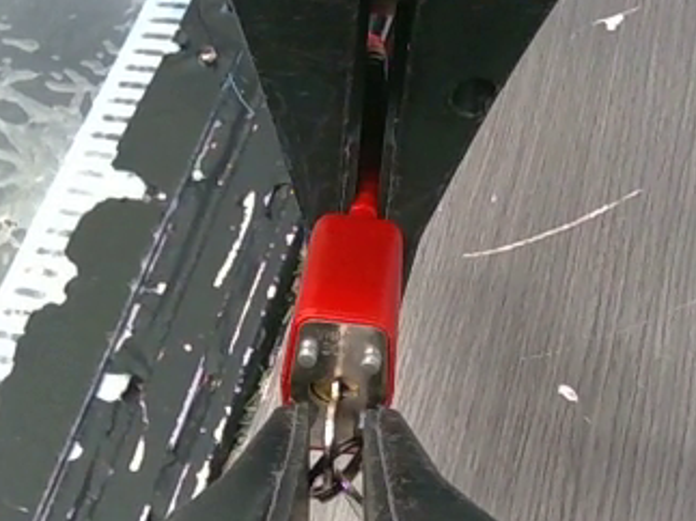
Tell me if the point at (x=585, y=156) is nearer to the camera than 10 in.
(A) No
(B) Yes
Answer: A
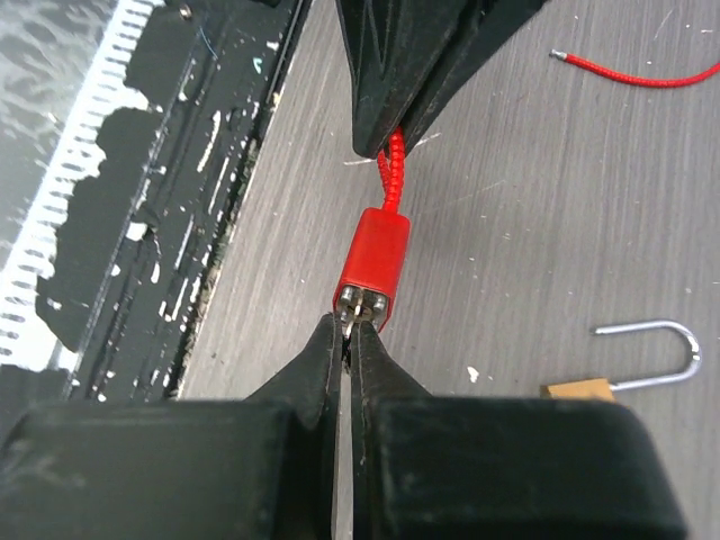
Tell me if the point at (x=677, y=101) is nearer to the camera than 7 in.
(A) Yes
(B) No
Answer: B
